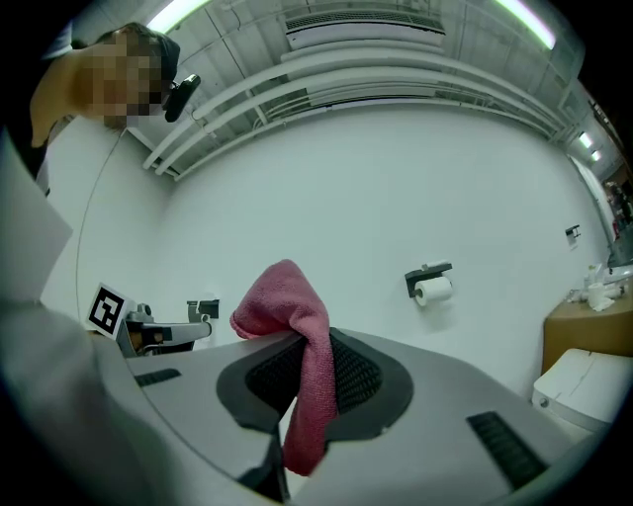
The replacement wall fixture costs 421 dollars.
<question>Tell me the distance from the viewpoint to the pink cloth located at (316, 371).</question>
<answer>0.085 m</answer>
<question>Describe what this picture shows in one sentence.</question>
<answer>A gripper holds a reddish-pink cloth in a white-walled mock bathroom, with a toilet paper roll on the wall, a white toilet at the right and a person with a blurred face at the upper left.</answer>
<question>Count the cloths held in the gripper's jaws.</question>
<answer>There is one cloth in the gripper's jaws.</answer>
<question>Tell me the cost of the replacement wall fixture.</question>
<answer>The replacement wall fixture costs 421 dollars.</answer>
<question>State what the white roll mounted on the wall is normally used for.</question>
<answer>Wiping after using the toilet.</answer>
